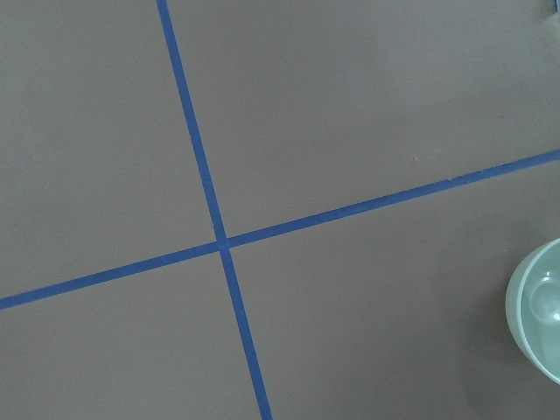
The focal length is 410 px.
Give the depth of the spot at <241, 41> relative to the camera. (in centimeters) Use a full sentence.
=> The distance between the lens and the spot at <241, 41> is 42.1 cm.
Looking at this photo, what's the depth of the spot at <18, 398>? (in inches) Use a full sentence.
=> In this image, the depth of the spot at <18, 398> is roughly 15.1 in.
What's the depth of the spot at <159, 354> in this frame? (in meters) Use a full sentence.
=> From the viewpoint of this photo, the spot at <159, 354> is 0.390 m away.
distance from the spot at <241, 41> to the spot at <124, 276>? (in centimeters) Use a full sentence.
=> A string stretched from the spot at <241, 41> to the spot at <124, 276> would measure 26.5 cm.
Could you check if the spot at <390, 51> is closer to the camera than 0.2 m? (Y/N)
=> N
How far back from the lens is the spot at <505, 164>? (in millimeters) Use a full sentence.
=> The distance from the camera to the spot at <505, 164> is 413 mm.
